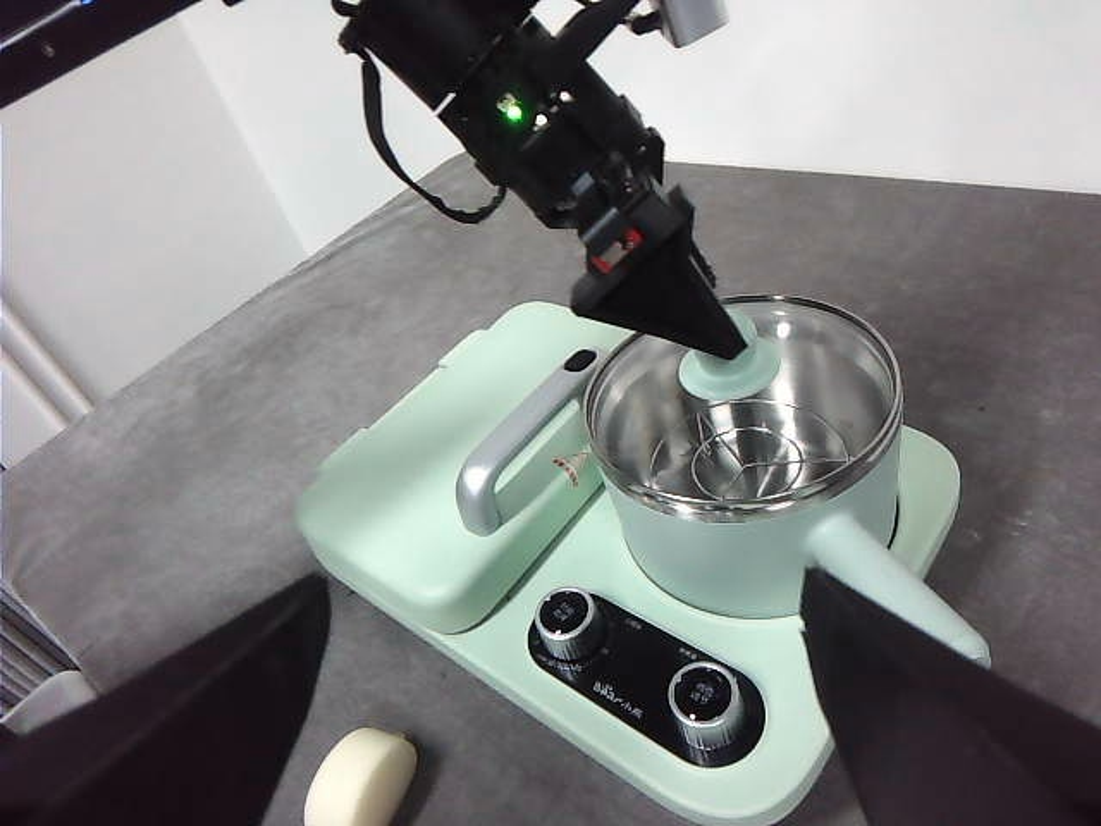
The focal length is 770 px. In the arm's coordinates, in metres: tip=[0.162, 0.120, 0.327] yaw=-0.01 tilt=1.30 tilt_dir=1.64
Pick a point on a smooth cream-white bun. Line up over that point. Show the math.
Smooth cream-white bun: at (362, 782)
Going straight down, the gripper lands: below the picture
Gap right in the picture ≈ -0.184 m
Gap up in the picture ≈ 0.123 m
Picture right, in the arm's axes = (cos(yaw), sin(yaw)) = (cos(-0.01), sin(-0.01)) = (1.000, -0.010)
Picture up, in the arm's axes = (-sin(yaw), cos(yaw)) = (0.010, 1.000)
Move = gap right × picture right + gap up × picture up = -0.184 × (1.000, -0.010) + 0.123 × (0.010, 1.000) = (-0.183, 0.125) m
New position = tip + move = (0.162, 0.120) + (-0.183, 0.125) = (-0.021, 0.245) m
Distance to move = √((-0.183)² + 0.125²) = 0.222 m
Lined up before the move (within 0.02 m)? 0.222 ≥ 0.02, so no
